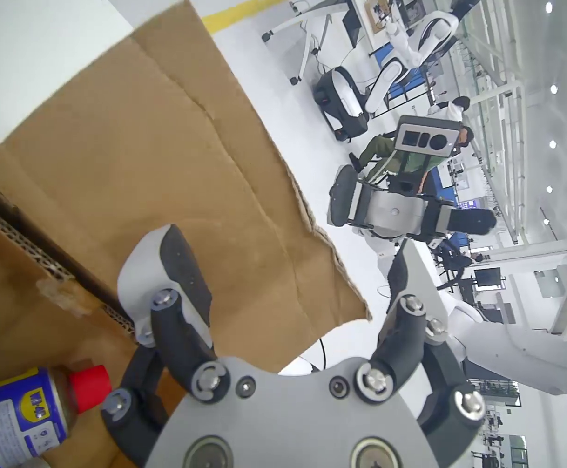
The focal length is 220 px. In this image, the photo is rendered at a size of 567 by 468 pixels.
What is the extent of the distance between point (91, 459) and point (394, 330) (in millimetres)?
313

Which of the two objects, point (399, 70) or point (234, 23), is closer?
point (234, 23)

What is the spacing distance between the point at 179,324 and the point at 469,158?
22.123 ft

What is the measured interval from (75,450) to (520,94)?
729.7cm

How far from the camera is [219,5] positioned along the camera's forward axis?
1.48 metres

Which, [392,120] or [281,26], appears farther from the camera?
[392,120]

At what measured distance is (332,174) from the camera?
2253mm

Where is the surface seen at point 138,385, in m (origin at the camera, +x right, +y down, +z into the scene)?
(-0.047, 0.049, 0.071)

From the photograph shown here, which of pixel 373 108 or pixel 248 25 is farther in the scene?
pixel 373 108

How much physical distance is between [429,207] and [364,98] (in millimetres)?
2695

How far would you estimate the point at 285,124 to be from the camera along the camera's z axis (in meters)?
1.80

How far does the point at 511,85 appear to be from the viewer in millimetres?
4100

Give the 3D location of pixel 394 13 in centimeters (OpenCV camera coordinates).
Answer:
(89.0, -178.3, 160.3)

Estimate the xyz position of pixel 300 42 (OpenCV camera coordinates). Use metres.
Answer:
(0.162, -1.972, 2.174)

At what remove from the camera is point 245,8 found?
1669 millimetres

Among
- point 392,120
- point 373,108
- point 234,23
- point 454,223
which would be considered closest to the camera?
point 454,223

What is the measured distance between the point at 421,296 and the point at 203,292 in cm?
9.3

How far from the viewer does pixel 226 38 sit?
1.47m

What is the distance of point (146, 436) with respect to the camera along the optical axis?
59mm

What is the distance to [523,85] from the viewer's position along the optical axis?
391.8 centimetres

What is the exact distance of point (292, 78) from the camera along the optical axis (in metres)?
1.94

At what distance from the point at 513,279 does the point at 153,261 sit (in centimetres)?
711.4

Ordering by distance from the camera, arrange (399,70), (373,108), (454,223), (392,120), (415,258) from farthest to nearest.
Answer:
(392,120) → (373,108) → (399,70) → (454,223) → (415,258)
